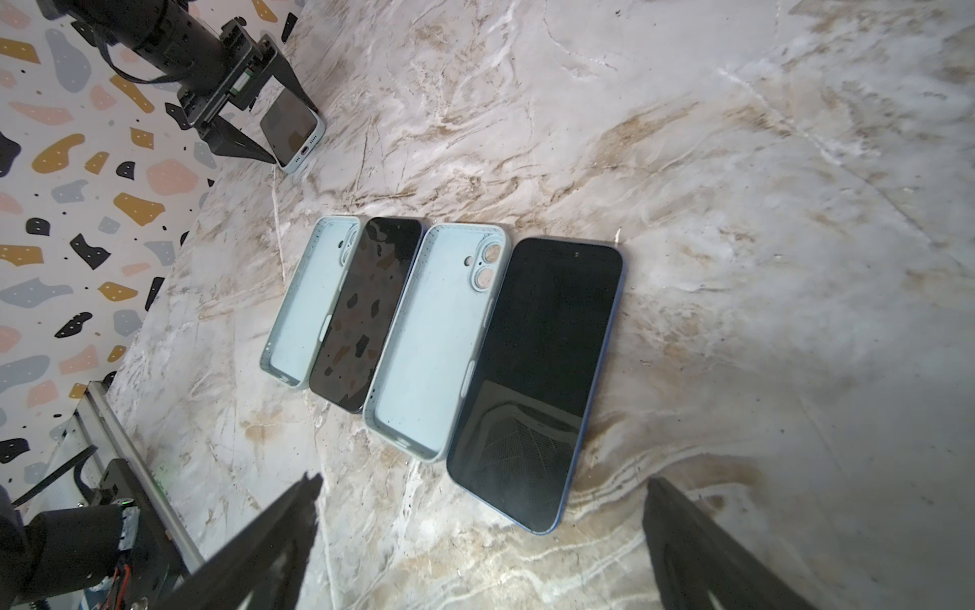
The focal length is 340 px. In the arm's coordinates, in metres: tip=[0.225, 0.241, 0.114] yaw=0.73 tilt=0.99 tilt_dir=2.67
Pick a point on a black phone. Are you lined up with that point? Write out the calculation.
Black phone: pixel (516, 443)
Going straight down, the gripper lands at: (566, 483)
Gap right in the picture ≈ -0.025 m
Gap up in the picture ≈ 0.018 m
Picture right, in the arm's axes = (cos(yaw), sin(yaw)) = (cos(0.73), sin(0.73)) = (0.745, 0.667)
Picture up, in the arm's axes = (-sin(yaw), cos(yaw)) = (-0.667, 0.745)
Move = gap right * picture right + gap up * picture up = -0.025 * (0.745, 0.667) + 0.018 * (-0.667, 0.745) = (-0.031, -0.003) m
Goal = tip + move = (0.225, 0.241) + (-0.031, -0.003) = (0.194, 0.238) m
Length of the move = sqrt((-0.031)^2 + (-0.003)^2) = 0.031 m
Lined up (within 0.02 m)? 0.031 >= 0.02, so no
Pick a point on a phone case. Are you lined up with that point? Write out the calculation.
Phone case: pixel (424, 369)
Going straight down, the gripper lands at: (566, 483)
Gap right in the picture ≈ -0.092 m
Gap up in the picture ≈ 0.065 m
Picture right, in the arm's axes = (cos(yaw), sin(yaw)) = (cos(0.73), sin(0.73)) = (0.745, 0.667)
Picture up, in the arm's axes = (-sin(yaw), cos(yaw)) = (-0.667, 0.745)
Move = gap right * picture right + gap up * picture up = -0.092 * (0.745, 0.667) + 0.065 * (-0.667, 0.745) = (-0.112, -0.013) m
Goal = tip + move = (0.225, 0.241) + (-0.112, -0.013) = (0.113, 0.228) m
Length of the move = sqrt((-0.112)^2 + (-0.013)^2) = 0.113 m
Lined up (within 0.02 m)? 0.113 >= 0.02, so no
